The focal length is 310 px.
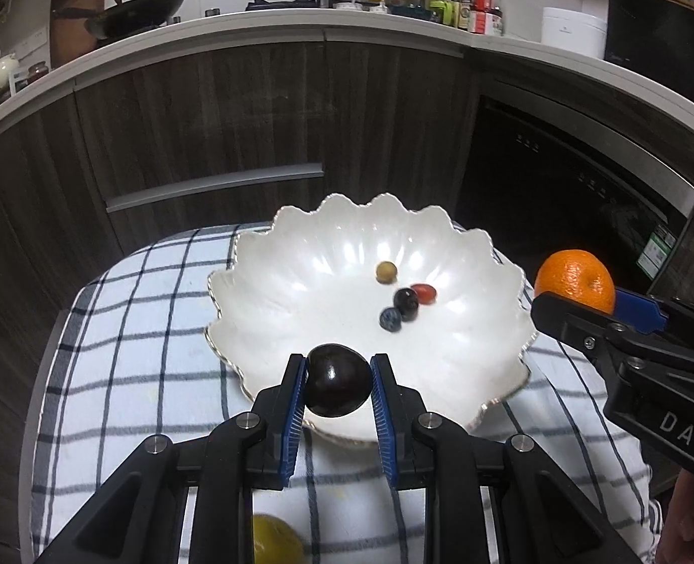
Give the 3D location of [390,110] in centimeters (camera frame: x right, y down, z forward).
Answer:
(10.9, -41.9, 66.7)

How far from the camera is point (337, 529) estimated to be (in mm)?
163

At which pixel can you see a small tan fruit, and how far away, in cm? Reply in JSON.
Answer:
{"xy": [385, 272], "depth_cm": 32.7}

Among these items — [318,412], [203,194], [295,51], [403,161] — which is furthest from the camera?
[403,161]

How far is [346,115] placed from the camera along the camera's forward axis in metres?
0.651

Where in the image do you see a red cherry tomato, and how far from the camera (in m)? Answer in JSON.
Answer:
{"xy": [425, 293], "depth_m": 0.309}

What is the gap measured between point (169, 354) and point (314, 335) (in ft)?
0.471

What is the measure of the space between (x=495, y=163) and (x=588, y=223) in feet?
0.991

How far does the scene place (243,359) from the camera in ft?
0.713

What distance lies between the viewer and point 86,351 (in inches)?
9.40

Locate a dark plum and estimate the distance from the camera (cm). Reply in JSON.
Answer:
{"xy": [337, 381], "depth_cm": 10.4}

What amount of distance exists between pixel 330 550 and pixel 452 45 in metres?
0.913

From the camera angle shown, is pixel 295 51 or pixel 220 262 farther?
pixel 295 51

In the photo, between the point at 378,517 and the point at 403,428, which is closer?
the point at 403,428

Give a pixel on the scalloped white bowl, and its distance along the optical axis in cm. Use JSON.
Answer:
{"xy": [292, 295], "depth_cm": 31.5}

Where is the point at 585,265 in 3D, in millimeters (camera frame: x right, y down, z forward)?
(114, -8, 115)

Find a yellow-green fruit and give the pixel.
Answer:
(276, 551)

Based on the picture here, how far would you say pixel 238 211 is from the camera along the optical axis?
0.742m

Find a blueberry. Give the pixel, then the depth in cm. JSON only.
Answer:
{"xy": [390, 320], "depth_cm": 28.4}

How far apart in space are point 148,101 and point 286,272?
0.553m

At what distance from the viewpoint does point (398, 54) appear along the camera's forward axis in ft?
1.865

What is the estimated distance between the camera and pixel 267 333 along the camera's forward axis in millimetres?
271

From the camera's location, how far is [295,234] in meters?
0.331
